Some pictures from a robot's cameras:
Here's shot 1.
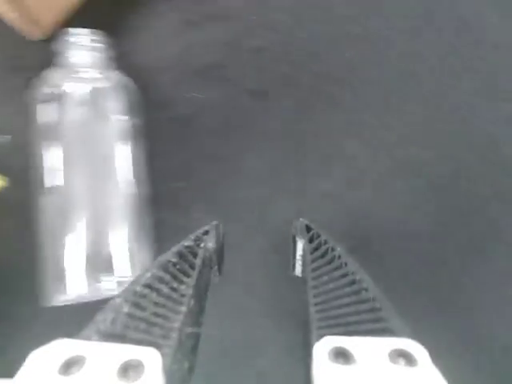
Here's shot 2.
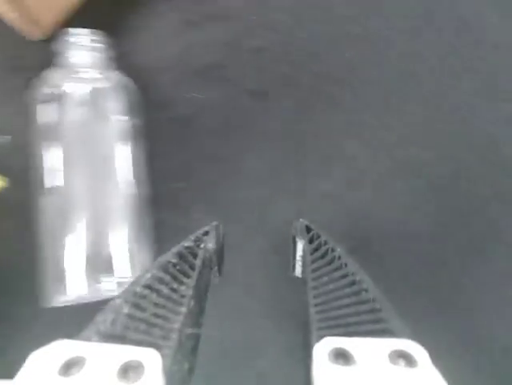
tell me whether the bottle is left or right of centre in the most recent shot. Left
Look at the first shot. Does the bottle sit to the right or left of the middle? Left
